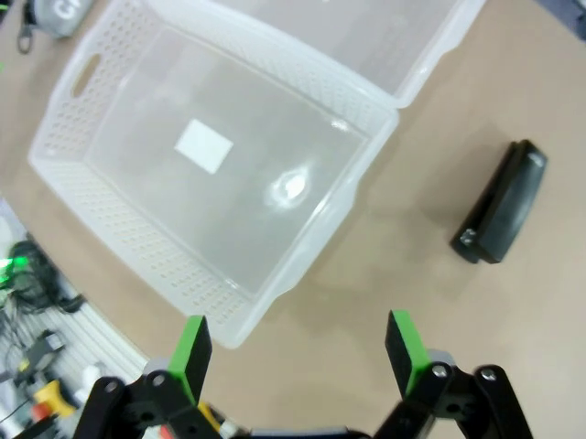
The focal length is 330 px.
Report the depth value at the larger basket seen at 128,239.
Approx. 27.2 centimetres
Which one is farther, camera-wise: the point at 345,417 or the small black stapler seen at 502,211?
The point at 345,417
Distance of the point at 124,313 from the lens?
Approx. 34.0 centimetres
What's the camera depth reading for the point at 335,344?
Approx. 30.1 centimetres
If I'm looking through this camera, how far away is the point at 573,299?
Approx. 25.6 centimetres
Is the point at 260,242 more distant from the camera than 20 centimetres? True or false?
True
